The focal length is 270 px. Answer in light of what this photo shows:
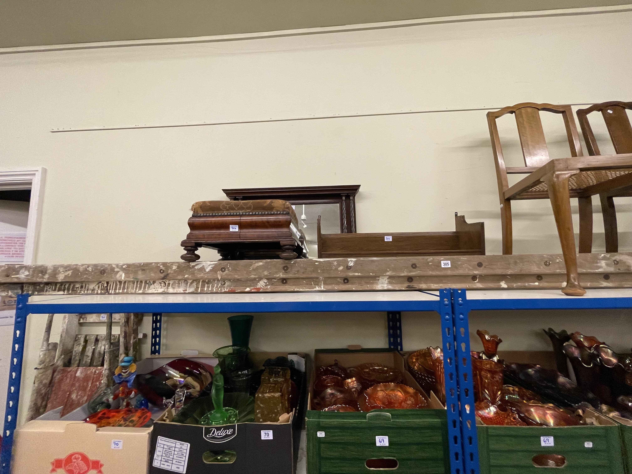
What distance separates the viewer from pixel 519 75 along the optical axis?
5.17ft

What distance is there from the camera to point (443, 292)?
0.73 metres

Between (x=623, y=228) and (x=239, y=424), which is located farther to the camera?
(x=623, y=228)

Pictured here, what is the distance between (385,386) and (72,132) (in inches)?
88.3

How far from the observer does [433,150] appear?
1.53 meters

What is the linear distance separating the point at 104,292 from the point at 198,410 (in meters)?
0.59

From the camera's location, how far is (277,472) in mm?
723

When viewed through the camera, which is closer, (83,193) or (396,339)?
(396,339)

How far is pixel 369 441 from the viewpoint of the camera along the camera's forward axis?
716 mm

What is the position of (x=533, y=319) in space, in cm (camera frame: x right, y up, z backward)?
(109, -42, -134)

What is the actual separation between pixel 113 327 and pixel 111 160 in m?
0.99

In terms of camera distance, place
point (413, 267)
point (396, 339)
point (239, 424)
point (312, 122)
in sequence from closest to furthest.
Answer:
point (239, 424) < point (413, 267) < point (396, 339) < point (312, 122)

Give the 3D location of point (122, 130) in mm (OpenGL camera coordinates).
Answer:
(-1201, 662, -1664)

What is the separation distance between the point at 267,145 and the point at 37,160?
1.44 m

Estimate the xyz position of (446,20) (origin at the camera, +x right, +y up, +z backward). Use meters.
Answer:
(0.80, 1.32, -1.63)

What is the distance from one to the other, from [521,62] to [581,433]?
187 centimetres

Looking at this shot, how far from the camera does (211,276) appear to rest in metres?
1.03

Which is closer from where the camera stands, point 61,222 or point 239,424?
point 239,424

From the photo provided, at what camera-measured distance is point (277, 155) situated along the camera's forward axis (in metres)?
1.58

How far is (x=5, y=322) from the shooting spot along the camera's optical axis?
65.2 inches

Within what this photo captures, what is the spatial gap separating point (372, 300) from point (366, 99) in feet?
4.42

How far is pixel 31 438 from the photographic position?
2.48 ft

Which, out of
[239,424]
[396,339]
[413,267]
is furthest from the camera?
[396,339]
